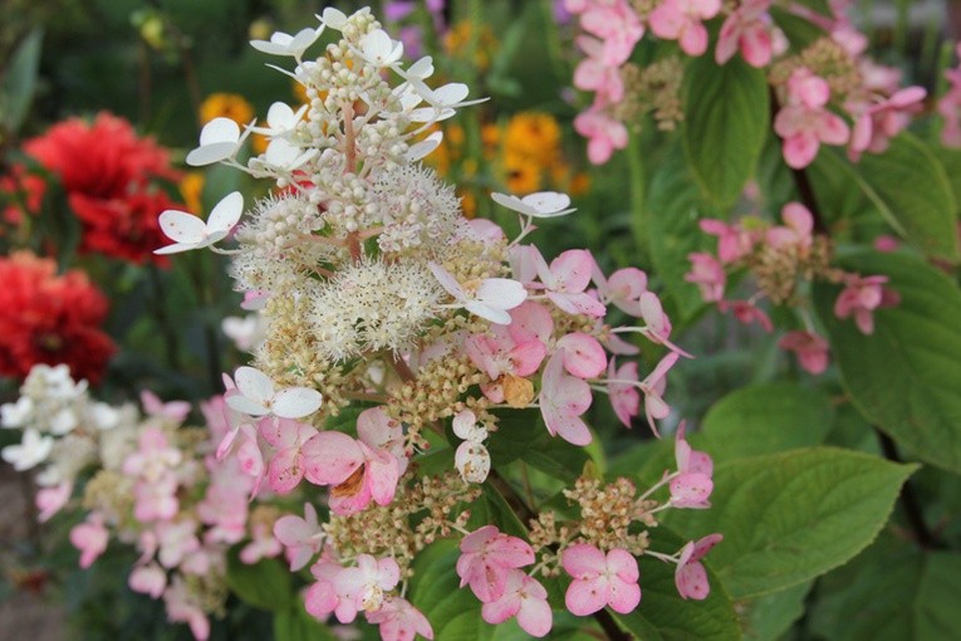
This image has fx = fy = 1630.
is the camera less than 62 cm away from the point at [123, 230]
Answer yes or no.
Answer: no
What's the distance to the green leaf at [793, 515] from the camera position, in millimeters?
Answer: 531 mm
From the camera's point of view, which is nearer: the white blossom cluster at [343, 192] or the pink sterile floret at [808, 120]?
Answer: the white blossom cluster
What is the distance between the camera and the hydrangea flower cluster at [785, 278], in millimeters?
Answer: 595 mm
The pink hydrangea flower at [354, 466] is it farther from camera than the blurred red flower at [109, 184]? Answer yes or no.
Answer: no
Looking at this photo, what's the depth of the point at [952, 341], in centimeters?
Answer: 60.6 cm
